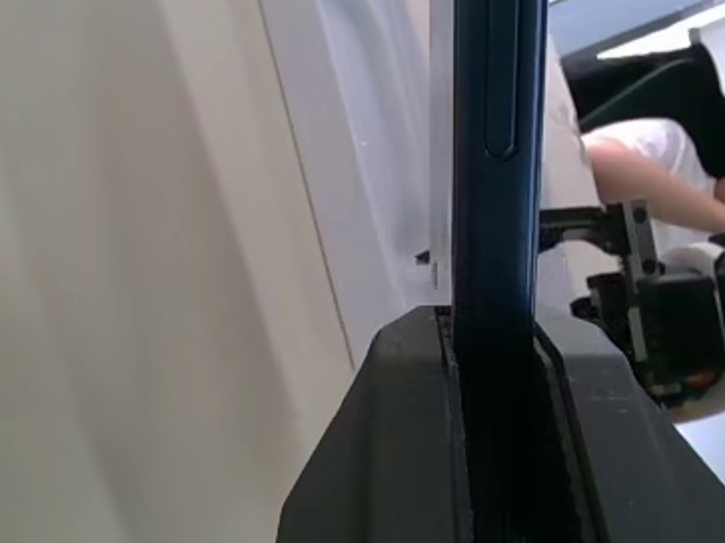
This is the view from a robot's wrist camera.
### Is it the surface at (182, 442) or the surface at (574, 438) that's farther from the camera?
The surface at (182, 442)

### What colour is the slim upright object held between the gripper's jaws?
Dark blue

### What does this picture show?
A dark gripper holds a slim, dark blue object upright beside pale surfaces, with a person's bare arm and some black equipment at the right.

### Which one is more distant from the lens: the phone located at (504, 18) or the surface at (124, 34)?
The surface at (124, 34)

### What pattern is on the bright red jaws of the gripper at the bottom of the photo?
The jaws are dark grey or black, not red, and have no printed pattern.

